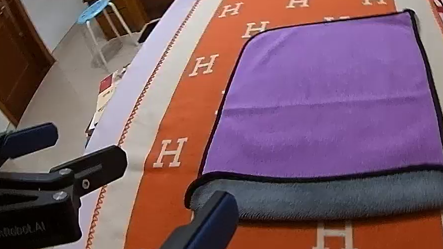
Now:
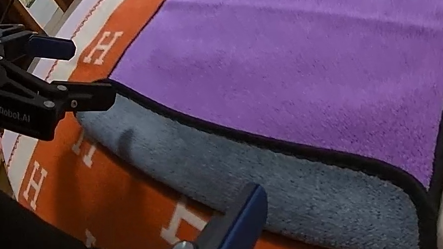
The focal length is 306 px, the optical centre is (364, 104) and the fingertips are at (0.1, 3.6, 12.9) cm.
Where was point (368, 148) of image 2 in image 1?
[414, 161]
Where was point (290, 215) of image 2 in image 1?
[395, 201]
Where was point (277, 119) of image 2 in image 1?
[362, 162]
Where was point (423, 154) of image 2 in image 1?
[441, 156]
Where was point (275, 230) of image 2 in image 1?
[390, 213]
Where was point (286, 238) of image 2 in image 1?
[395, 215]
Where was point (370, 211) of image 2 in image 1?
[429, 186]
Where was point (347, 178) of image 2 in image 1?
[412, 176]
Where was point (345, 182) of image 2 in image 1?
[412, 178]
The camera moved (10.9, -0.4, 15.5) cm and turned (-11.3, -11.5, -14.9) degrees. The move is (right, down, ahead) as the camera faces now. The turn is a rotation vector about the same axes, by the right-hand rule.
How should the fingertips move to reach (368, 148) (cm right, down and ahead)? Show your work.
Same point in image 1: (414, 161)
Lens distortion: small
Corrected for the turn = (414, 161) rotated by (11.3, 11.5, 14.9) degrees = (468, 121)
Disparity in x = 468 − 368 = 100 px
Pixels from centre = 468 − 364 = 104 px
Depth = (focal length × move right − pixels from centre × move ahead) ÷ disparity = (306 × 10.9 − 104 × 15.5) ÷ 100 = (3335.4 − 1612) ÷ 100 = 1723.4 ÷ 100 = 17.2 cm
Right of the camera = (x − centre x) × depth ÷ focal length = (368 − 364) × 17.2 ÷ 306 = 0.2 cm
Down from the camera = (y − centre y) × depth ÷ focal length = (148 − 104) × 17.2 ÷ 306 = 2.5 cm
From the fingertips = (right, down, depth) − fingertips = (0.2, 2.5, 17.2) − (0.1, 3.6, 12.9) = (0.1, -1.1, 4.3) cm
Would closing now pinch that exact spot? no
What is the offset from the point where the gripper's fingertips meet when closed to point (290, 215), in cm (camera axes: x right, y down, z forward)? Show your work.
Same point in image 1: (395, 201)
Lens distortion: significant, but it mostly cancels in the depth
Corrected for the turn = (395, 201) rotated by (11.3, 11.5, 14.9) degrees = (437, 153)
Disparity in x = 437 − 290 = 147 px
Pixels from centre = 437 − 364 = 73 px
Depth = (focal length × move right − pixels from centre × move ahead) ÷ disparity = (306 × 10.9 − 73 × 15.5) ÷ 147 = (3335.4 − 1131.5) ÷ 147 = 2203.9 ÷ 147 = 15.0 cm
Right of the camera ≈ -3.9 cm
Down from the camera ≈ 5.8 cm
From the fingertips = (right, down, depth) − fingertips = (-3.9, 5.8, 15.0) − (0.1, 3.6, 12.9) = (-4.0, 2.2, 2.1) cm
Would closing now pinch that exact spot? no
